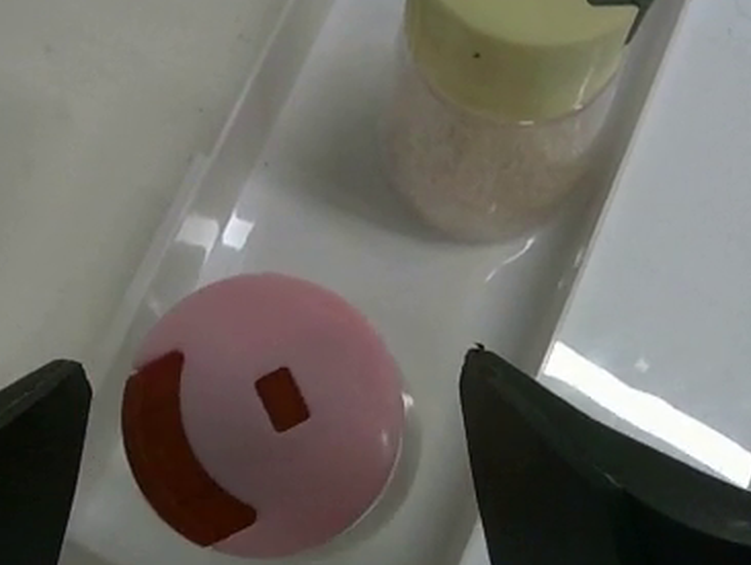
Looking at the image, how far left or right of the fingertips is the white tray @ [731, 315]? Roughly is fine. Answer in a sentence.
The side-to-side move that centers the gripper on the white tray is 13 cm right.
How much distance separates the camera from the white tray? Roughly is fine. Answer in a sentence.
The distance from the camera to the white tray is 23 cm.
